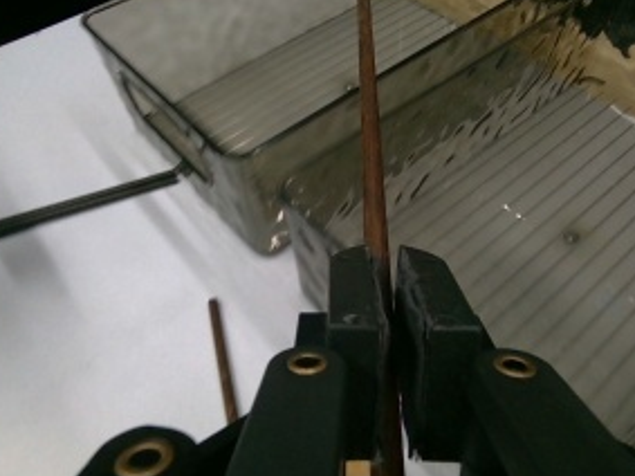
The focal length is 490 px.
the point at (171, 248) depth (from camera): 27.2 cm
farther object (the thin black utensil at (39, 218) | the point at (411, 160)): the thin black utensil at (39, 218)
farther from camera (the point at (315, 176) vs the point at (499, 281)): the point at (499, 281)
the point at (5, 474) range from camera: 20.9 cm
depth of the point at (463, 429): 7.2 cm
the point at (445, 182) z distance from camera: 28.3 cm
